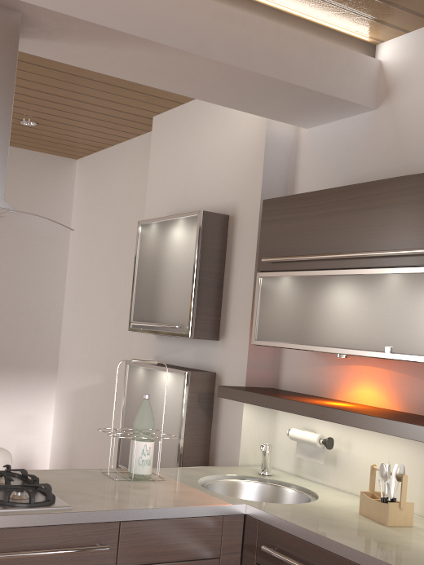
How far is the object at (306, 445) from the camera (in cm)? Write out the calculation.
Edges: (288, 436), (325, 448)
True size ≈ 16.2 cm
Size in the image = sqrt((325 - 288)^2 + (448 - 436)^2) = 39 px
Focal length ≈ 720 px
Depth = focal length * true size / size in the image = 720 * 16.2 / 39 = 299.1 cm
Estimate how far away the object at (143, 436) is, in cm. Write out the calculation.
Edges: (147, 394), (139, 479)
True size ≈ 32.7 cm
Size in the image = sqrt((147 - 139)^2 + (479 - 394)^2) = 85 px
Depth = focal length * true size / size in the image = 720 * 32.7 / 85 = 277.0 cm
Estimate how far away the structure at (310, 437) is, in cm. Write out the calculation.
Edges: (287, 432), (333, 444)
True size ≈ 19.7 cm
Size in the image = sqrt((333 - 287)^2 + (444 - 432)^2) = 48 px
Depth = focal length * true size / size in the image = 720 * 19.7 / 48 = 295.5 cm
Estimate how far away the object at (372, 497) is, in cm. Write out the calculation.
Edges: (375, 464), (375, 521)
True size ≈ 19.3 cm
Size in the image = 521 - 464 = 57 px
Depth = focal length * true size / size in the image = 720 * 19.3 / 57 = 243.8 cm
